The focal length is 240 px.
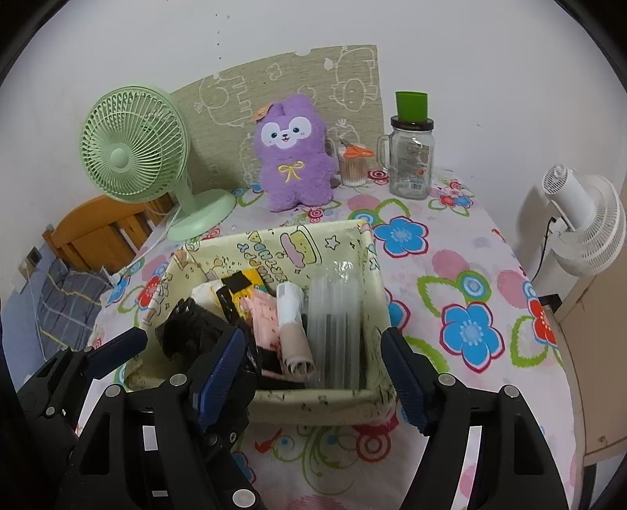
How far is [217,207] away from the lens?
45.2 centimetres

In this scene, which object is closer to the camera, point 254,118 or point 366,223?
point 366,223

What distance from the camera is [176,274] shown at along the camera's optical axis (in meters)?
0.216

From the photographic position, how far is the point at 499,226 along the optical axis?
54.8cm

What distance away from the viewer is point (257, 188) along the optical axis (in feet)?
1.694

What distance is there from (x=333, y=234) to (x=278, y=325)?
9.3 centimetres

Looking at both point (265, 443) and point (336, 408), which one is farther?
point (265, 443)

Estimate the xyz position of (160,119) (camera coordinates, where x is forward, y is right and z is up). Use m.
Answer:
(0.246, -0.217, 0.213)

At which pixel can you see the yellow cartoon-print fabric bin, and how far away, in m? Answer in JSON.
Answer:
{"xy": [314, 396], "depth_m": 0.112}

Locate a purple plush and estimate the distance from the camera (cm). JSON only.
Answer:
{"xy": [292, 157], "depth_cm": 37.2}

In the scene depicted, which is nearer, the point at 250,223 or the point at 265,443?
the point at 265,443

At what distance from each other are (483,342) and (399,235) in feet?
0.620

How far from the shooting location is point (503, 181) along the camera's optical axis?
450 mm

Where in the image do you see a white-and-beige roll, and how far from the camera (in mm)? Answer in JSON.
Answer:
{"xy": [294, 326], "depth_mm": 170}

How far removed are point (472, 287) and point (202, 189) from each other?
60.8 centimetres

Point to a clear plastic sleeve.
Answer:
(337, 322)

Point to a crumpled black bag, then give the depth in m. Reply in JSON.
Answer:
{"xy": [192, 330], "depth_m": 0.158}

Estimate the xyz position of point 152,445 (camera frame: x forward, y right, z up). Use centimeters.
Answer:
(16.9, -17.8, -19.7)

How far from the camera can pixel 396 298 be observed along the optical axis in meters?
0.258

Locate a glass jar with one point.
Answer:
[412, 157]

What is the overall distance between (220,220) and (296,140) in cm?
21.0

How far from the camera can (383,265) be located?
297mm

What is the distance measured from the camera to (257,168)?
0.512 meters
